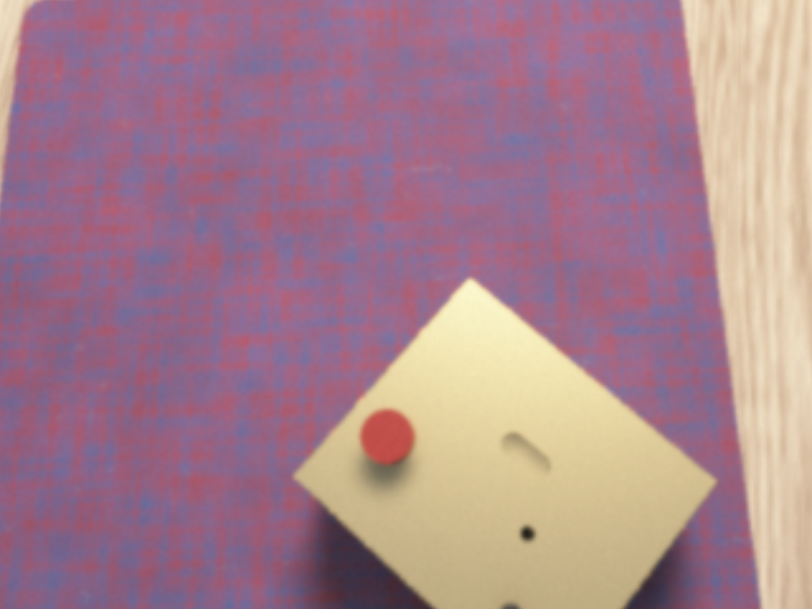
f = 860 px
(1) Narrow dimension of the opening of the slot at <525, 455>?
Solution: 0.9 cm
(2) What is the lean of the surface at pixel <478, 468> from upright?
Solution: 90°
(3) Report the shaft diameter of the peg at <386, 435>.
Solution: 2.0 cm
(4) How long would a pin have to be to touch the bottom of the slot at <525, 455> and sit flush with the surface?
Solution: 0.4 cm
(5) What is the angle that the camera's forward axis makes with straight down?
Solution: 15°
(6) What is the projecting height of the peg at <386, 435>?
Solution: 1.1 cm
